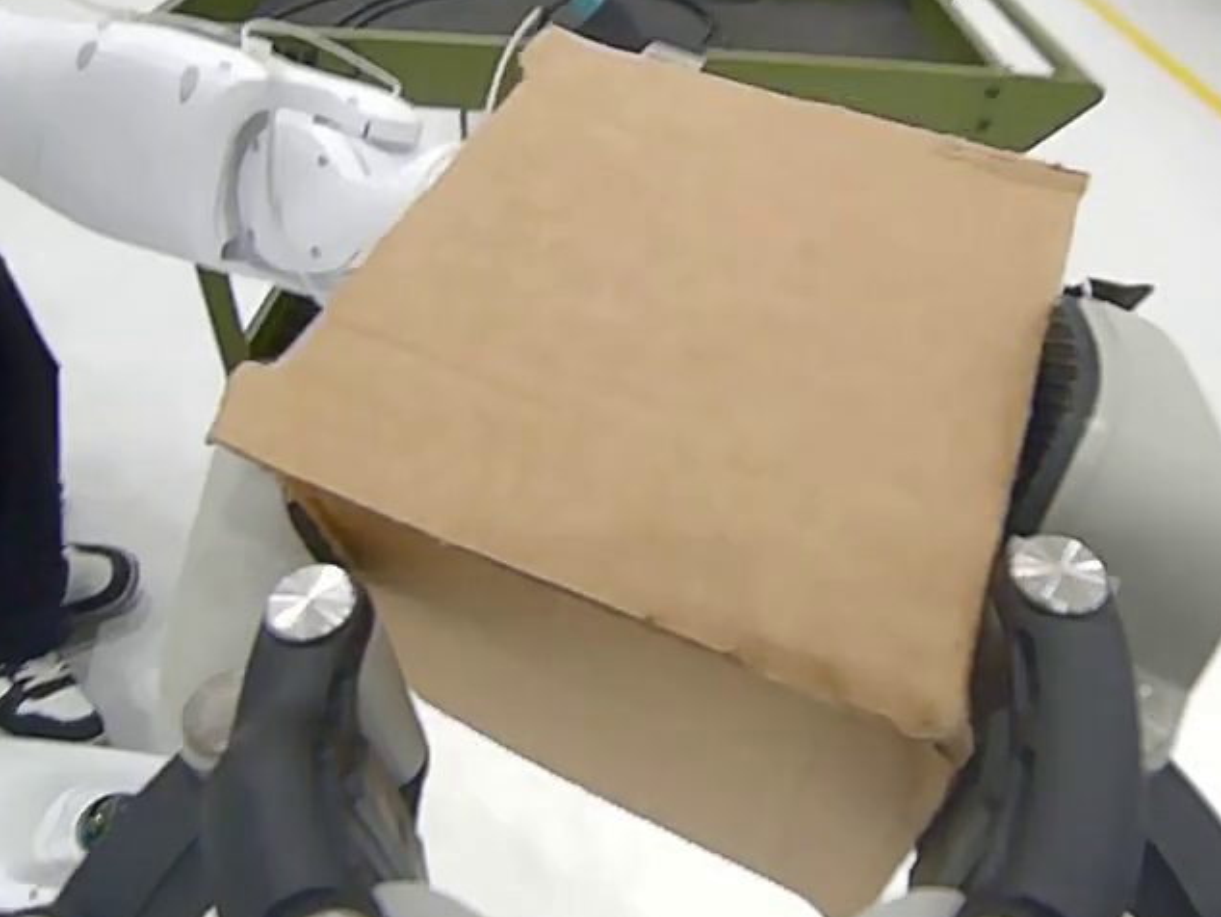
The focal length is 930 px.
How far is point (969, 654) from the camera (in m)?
0.084
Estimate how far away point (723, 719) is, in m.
0.094
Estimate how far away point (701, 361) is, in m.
0.102
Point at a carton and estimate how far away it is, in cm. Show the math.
Position in the image: (655, 430)
Edges: (380, 245), (990, 566)
Size in pixels = sqrt((990 - 380)**2 + (566 - 245)**2) = 689 px
True size ~ 7.9 cm
Distance from the camera = focal length * true size / size in pixels = 930 * 7.9 / 689 = 10.7 cm
